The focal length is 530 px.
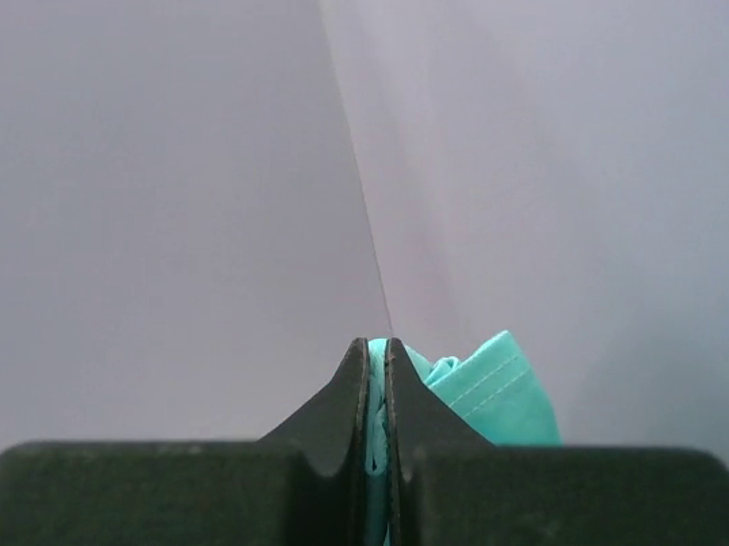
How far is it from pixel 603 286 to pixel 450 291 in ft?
0.844

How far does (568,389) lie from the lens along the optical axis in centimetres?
42.7

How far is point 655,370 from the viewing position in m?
0.328

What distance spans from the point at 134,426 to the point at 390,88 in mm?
606

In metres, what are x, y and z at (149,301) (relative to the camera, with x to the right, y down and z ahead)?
(-0.284, 0.038, 0.713)

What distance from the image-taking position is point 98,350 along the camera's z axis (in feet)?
2.361

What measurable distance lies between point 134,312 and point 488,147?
0.520 metres

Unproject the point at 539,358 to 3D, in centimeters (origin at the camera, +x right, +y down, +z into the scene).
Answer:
(15.3, 7.4, 45.5)

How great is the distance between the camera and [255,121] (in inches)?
25.58

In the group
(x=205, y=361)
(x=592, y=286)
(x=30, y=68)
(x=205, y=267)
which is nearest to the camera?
(x=592, y=286)

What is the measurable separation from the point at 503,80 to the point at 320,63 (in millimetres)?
326

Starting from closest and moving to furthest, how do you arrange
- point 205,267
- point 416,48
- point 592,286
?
point 592,286 → point 416,48 → point 205,267

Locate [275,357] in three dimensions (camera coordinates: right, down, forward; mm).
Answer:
(-136, 130, 825)

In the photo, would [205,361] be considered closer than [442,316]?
No

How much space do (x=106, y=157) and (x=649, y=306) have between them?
0.573m

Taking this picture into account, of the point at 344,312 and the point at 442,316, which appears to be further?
the point at 344,312

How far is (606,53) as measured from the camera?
289 mm

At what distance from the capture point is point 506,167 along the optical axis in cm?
41.0

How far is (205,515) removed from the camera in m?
0.031

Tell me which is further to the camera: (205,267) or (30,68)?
(205,267)

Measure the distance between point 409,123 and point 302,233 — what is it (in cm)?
26.2

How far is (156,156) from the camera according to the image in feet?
2.071

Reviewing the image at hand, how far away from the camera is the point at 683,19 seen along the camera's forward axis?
0.244 meters
